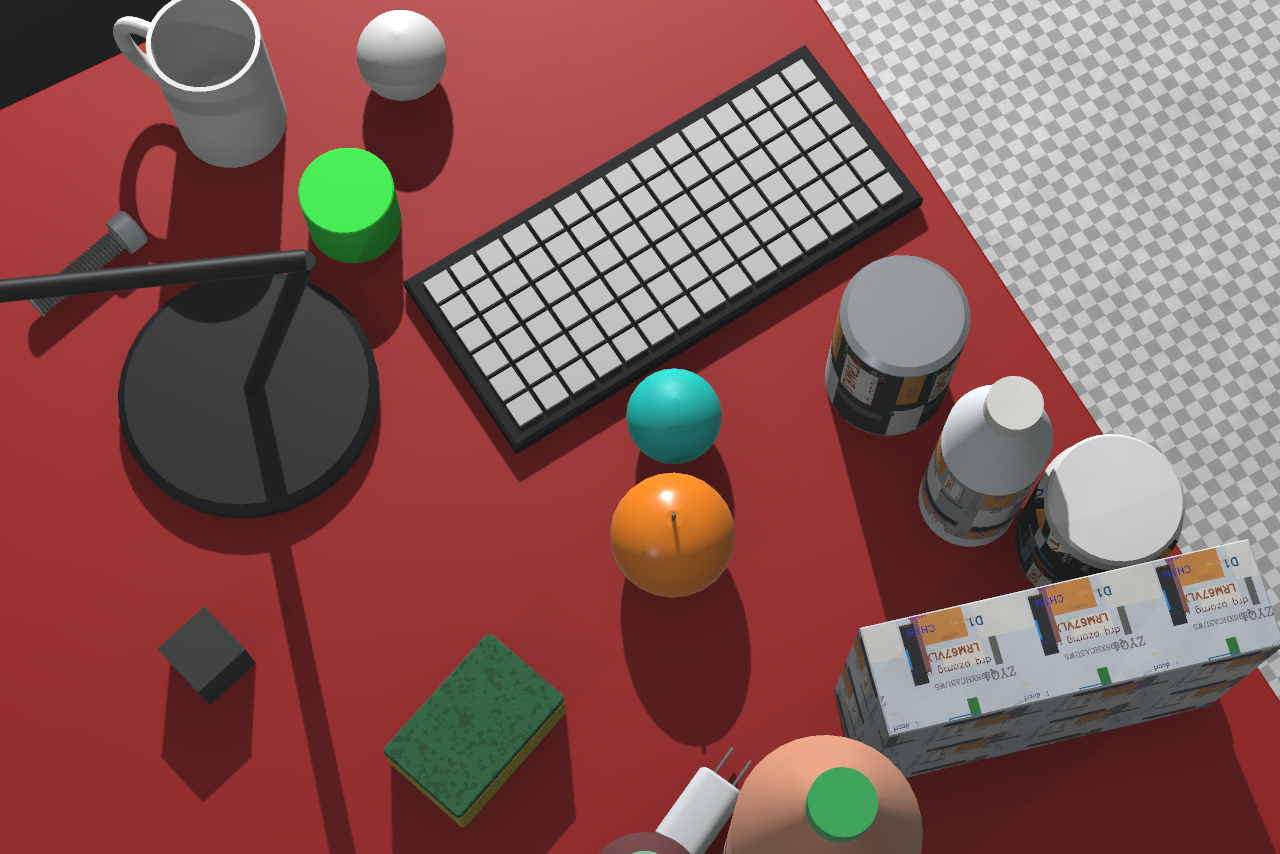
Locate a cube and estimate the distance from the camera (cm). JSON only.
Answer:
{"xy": [207, 655], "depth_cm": 121.5}

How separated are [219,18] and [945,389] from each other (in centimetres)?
49.5

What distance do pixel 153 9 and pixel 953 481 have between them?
81.0cm

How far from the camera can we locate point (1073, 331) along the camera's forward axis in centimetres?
214.9

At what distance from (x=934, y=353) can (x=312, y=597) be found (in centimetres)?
39.1

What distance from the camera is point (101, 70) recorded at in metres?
1.38

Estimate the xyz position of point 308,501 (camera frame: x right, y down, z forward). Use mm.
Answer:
(-198, 45, 1275)

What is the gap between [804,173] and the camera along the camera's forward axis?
1.33 meters

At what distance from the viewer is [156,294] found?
1.33 meters

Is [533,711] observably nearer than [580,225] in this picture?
Yes

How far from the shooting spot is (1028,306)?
2.16 meters

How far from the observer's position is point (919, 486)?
50.59 inches

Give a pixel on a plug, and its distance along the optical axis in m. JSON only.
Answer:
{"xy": [701, 809], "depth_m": 1.200}

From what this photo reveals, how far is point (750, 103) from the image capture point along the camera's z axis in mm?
1350

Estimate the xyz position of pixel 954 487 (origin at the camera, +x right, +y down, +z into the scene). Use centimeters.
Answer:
(17.6, 3.4, 119.2)

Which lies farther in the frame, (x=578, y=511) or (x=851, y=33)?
(x=851, y=33)

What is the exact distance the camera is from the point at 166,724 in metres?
1.24

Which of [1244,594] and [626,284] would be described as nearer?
[1244,594]

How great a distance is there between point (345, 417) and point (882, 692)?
38.4cm
